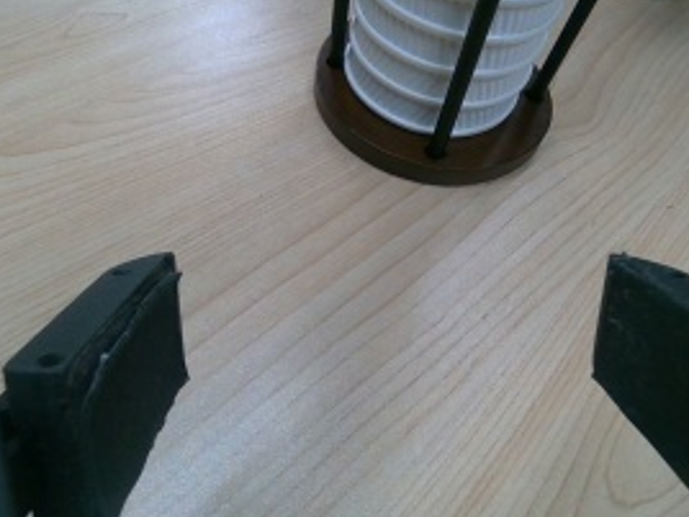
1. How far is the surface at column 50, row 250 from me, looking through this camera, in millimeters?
Close to 189 mm.
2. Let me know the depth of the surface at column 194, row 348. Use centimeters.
About 17.8 cm from the camera.
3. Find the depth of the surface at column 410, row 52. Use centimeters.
It's about 20.3 cm away.
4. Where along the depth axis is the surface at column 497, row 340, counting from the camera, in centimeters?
It's roughly 19.5 cm from the lens.
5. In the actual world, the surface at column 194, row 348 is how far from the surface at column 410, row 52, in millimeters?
Somewhere around 129 mm.
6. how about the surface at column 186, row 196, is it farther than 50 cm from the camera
No.
